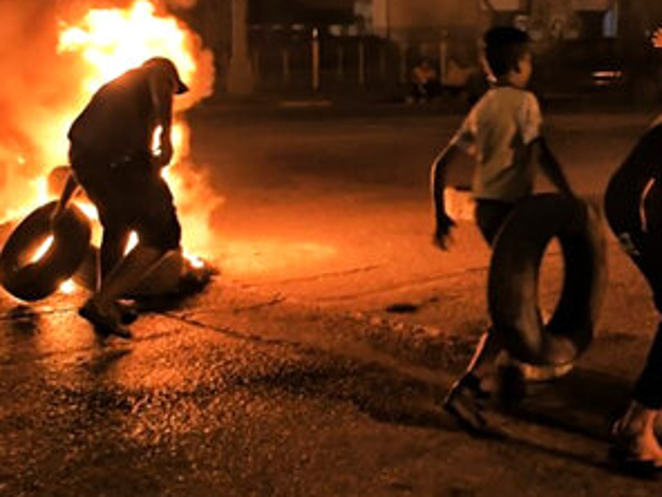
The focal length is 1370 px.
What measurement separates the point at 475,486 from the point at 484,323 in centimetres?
243

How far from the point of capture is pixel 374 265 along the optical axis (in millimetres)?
8641

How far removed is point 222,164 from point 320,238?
5269 mm

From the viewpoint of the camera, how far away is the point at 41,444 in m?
5.15

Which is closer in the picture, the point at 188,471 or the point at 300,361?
the point at 188,471

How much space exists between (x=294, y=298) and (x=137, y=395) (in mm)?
1980

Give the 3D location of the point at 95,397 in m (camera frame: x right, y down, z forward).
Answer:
(-0.97, 0.61, 5.75)

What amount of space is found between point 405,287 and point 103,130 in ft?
7.09

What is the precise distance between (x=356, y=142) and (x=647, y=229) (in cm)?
1286

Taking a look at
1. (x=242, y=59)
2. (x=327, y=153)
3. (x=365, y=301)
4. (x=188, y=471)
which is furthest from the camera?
(x=242, y=59)

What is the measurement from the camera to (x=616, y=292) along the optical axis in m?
7.85

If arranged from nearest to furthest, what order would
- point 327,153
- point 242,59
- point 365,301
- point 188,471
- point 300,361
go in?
point 188,471
point 300,361
point 365,301
point 327,153
point 242,59

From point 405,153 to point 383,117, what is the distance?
661 cm

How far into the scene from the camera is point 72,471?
4.85 meters

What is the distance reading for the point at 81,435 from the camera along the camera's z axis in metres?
5.25

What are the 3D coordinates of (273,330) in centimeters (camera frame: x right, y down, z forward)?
(-28, 40, 689)

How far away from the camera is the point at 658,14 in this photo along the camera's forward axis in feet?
126

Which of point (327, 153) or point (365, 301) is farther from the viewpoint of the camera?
point (327, 153)

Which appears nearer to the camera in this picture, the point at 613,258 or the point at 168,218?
the point at 168,218

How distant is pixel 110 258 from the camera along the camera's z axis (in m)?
7.13

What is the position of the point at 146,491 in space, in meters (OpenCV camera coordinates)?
(-0.61, 0.80, 4.63)

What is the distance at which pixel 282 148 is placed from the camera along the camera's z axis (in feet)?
54.1

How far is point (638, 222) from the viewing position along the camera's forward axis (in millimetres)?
4539
